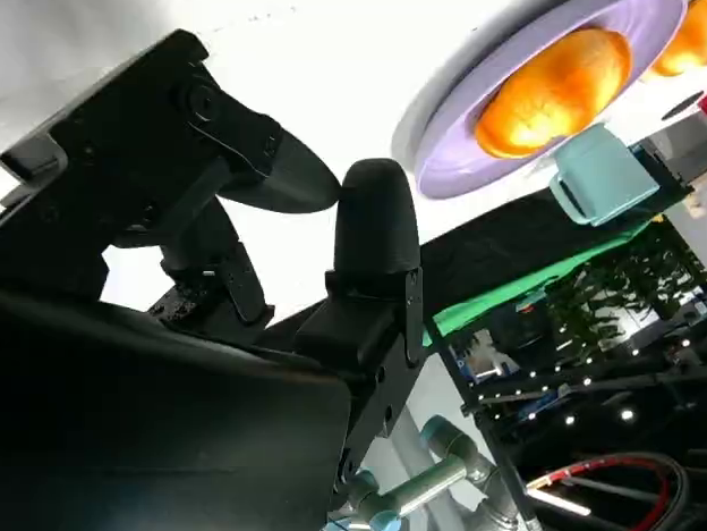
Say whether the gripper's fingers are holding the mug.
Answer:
No, they aren't.
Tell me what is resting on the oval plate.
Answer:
An orange-brown, bread-like item is resting on the oval plate.
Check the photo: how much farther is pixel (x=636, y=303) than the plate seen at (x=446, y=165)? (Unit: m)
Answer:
3.480 m
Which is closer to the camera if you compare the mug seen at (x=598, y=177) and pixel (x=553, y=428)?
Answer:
the mug seen at (x=598, y=177)
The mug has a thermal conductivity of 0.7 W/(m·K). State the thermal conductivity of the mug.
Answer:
0.7 W/(m·K)
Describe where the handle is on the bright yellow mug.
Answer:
The mug is light blue, not bright yellow, and its handle is on the side toward the gripper.
